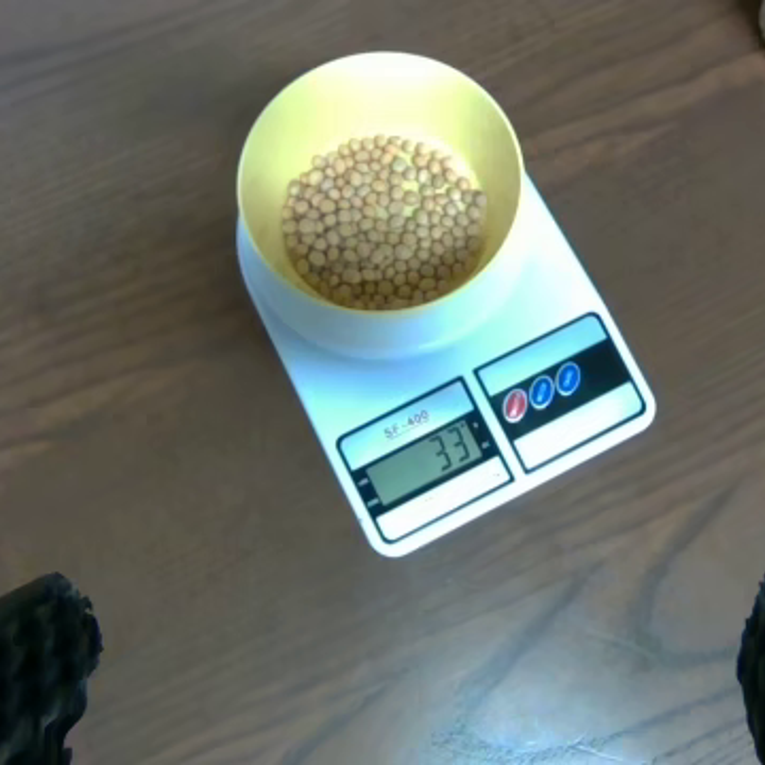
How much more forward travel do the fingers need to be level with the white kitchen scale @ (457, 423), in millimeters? 213 millimetres in the pointing direction.
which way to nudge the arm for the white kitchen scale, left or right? I'd say right.
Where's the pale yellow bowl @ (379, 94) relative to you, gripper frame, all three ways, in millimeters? Estimate: 20 millimetres left, 52 millimetres up and 266 millimetres forward.
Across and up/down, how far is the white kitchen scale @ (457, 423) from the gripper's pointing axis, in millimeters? The in-plane displacement from the gripper axis to the white kitchen scale @ (457, 423) amounts to 16 millimetres right and 88 millimetres down.
